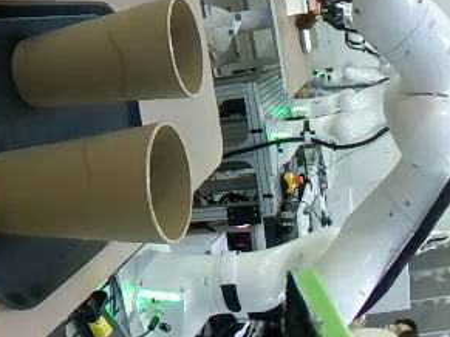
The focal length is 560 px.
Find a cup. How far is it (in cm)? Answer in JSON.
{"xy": [115, 186], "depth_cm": 36.3}
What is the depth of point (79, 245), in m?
0.577
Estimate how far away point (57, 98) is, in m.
0.488
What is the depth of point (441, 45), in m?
0.632
